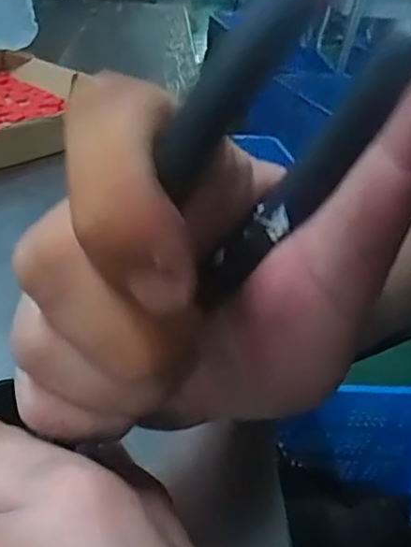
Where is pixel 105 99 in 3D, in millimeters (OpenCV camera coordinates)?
(-20, -33, 109)

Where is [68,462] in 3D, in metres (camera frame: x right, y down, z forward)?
(-0.031, 0.042, 0.120)

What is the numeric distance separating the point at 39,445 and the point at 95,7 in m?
1.137

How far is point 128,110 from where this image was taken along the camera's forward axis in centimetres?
10.8

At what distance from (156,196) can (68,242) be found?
0.068ft

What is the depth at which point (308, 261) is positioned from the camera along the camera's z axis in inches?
5.57

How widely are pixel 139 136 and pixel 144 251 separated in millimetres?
21

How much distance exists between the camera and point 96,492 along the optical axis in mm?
112

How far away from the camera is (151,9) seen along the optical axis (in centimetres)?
118.2

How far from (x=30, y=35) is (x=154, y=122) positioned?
69.8 centimetres

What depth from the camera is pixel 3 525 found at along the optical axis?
0.336 feet

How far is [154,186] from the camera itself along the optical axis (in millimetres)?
102

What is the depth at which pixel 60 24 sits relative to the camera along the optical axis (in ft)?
3.546

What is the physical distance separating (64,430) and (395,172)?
3.77 inches

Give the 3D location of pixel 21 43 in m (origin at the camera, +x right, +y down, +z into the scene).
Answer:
(-0.237, -0.291, 0.710)

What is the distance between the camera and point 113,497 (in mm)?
112

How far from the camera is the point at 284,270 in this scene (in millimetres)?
144
